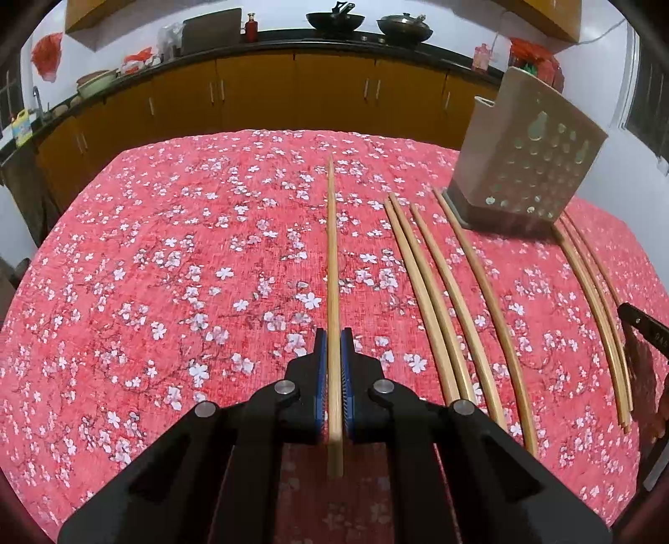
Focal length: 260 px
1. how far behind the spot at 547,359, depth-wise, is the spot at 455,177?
8.4 cm
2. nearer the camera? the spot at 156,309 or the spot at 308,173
The spot at 156,309
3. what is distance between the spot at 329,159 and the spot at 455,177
12.8 cm
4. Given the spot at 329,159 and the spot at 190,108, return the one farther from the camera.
The spot at 190,108
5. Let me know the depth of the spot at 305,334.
13.1 cm
